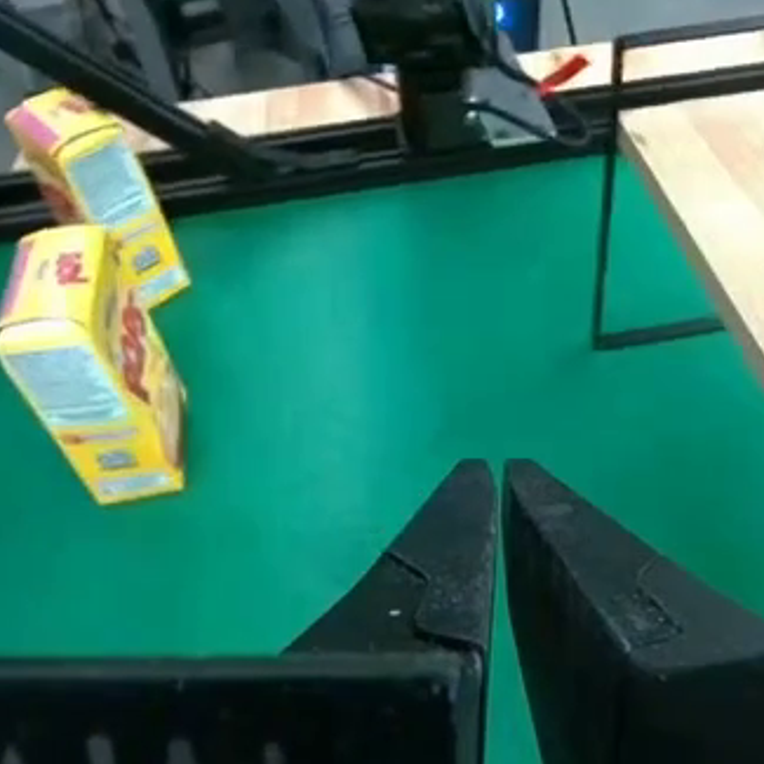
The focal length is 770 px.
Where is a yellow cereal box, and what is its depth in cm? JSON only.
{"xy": [78, 346], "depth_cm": 31.3}
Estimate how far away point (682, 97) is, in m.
0.594
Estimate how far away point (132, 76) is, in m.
0.505
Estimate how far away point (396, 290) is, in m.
0.491
